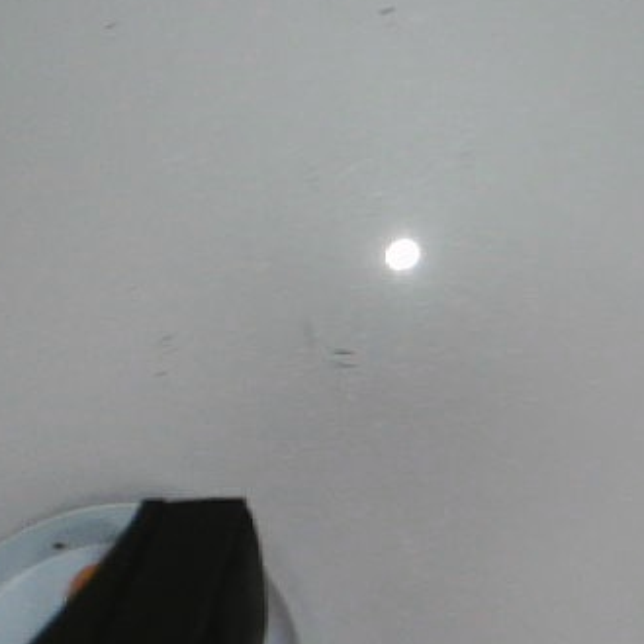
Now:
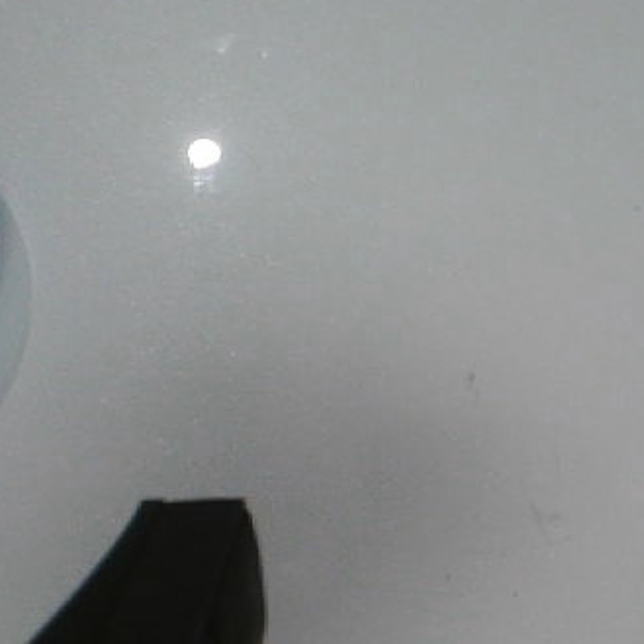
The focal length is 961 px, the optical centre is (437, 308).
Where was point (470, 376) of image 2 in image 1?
out of view
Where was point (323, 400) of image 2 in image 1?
out of view
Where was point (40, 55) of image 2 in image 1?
[381, 538]
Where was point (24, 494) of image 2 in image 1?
out of view
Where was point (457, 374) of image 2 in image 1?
out of view
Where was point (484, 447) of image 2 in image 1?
out of view
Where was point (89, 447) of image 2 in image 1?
out of view
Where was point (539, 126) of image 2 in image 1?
out of view
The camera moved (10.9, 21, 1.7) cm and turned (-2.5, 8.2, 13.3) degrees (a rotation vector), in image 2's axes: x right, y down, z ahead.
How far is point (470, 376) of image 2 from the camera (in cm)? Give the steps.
Same point in image 1: out of view, so can't triangulate
Depth ~ 38.2 cm
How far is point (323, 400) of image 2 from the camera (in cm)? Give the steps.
Same point in image 1: out of view, so can't triangulate
Depth ~ 37.6 cm
